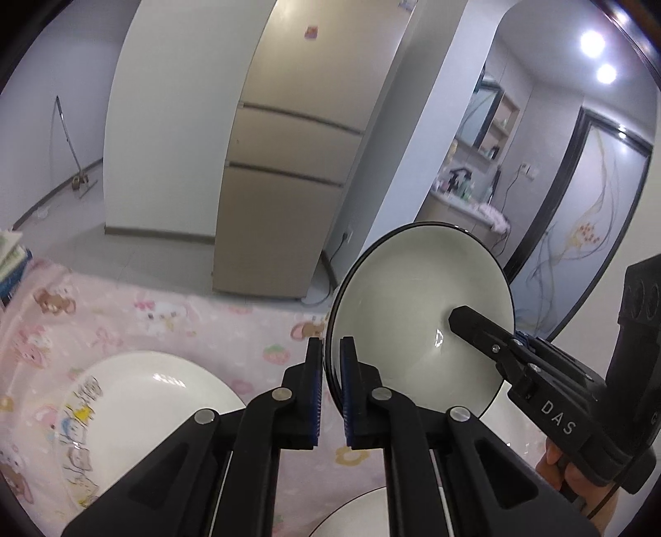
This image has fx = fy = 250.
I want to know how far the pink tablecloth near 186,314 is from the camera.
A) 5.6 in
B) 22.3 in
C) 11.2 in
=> C
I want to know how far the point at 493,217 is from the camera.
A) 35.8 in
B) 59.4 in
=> B
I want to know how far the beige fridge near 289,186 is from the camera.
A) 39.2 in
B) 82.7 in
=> A
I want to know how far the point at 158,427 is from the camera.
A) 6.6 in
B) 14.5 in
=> A
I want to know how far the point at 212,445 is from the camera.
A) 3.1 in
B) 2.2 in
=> B
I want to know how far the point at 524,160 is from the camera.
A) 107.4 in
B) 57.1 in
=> B
